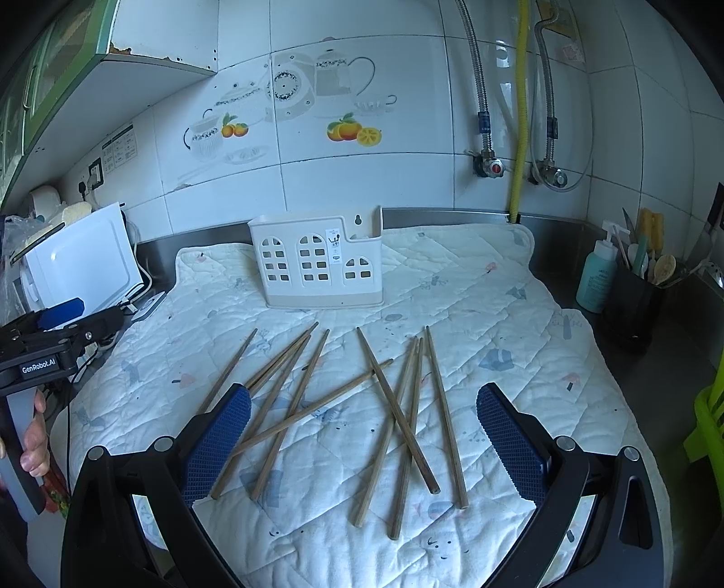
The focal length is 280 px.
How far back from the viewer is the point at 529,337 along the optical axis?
1.043 ft

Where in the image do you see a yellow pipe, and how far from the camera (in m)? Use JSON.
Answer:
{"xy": [521, 113], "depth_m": 0.338}

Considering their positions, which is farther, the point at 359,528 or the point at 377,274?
the point at 377,274

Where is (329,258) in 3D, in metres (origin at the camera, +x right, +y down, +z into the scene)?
(-0.045, -0.069, 0.384)

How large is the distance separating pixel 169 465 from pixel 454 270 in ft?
1.684

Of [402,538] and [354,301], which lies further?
[354,301]

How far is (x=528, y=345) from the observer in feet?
1.001

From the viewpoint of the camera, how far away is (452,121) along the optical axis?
403 millimetres

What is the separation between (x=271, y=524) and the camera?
15.9cm

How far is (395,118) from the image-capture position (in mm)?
413

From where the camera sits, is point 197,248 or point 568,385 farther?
point 197,248

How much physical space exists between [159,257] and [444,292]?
702 mm

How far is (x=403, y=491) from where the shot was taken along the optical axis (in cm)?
17.9

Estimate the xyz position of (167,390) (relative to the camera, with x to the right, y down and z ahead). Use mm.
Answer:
(-248, 105, 283)

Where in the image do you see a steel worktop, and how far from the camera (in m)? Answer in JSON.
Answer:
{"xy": [566, 290], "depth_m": 0.434}

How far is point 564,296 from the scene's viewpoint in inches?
16.34

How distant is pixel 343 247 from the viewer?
1.232 feet

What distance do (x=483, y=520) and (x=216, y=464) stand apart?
0.627 ft

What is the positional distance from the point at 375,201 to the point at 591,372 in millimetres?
458
